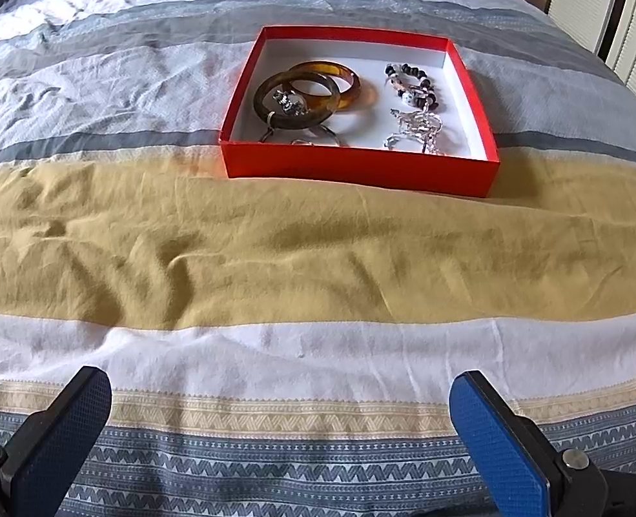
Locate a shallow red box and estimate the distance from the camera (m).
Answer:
(360, 167), 0.269 m

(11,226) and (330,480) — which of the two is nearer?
(330,480)

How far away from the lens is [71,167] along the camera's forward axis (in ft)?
0.941

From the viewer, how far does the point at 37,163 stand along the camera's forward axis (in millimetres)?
294

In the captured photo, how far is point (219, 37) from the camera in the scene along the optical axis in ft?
1.440

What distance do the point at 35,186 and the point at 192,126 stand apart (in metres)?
0.151

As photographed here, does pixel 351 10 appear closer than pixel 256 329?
No

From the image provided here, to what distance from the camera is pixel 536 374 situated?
196 millimetres

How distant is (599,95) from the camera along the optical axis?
0.414 m

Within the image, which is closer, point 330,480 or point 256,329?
point 330,480

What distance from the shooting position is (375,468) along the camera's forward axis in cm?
15.9

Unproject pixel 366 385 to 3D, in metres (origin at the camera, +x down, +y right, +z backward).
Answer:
(0.062, 0.025, -0.189)

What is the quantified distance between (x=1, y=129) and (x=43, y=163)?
0.132 meters

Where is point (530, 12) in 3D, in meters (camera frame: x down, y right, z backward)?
(-0.507, 0.458, -0.629)

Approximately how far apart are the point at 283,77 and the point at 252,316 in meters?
0.235

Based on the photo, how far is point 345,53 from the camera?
15.43 inches

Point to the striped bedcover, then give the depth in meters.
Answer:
[206, 254], 0.246 meters

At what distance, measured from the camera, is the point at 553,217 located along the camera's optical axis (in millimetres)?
262

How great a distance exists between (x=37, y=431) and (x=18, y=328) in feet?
0.638
